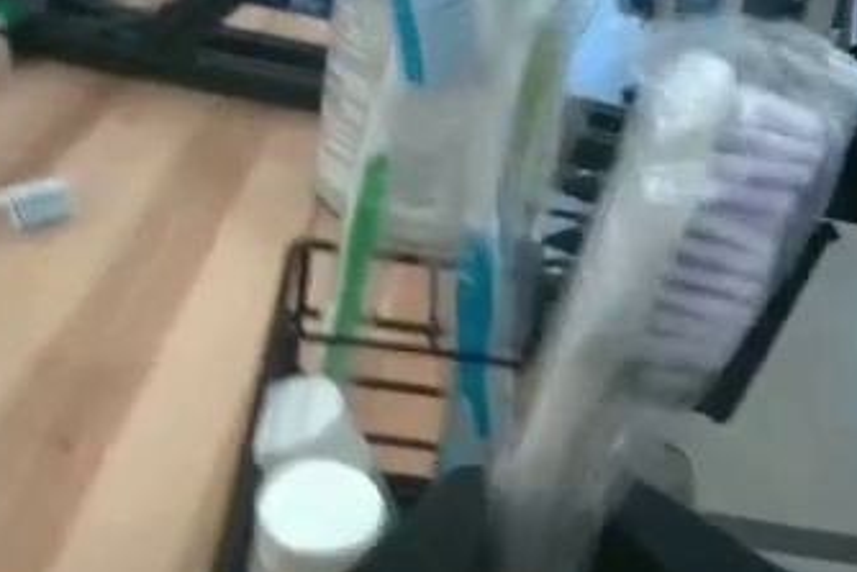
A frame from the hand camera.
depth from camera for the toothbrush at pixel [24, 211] 364 mm
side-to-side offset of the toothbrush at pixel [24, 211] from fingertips left by 205 mm
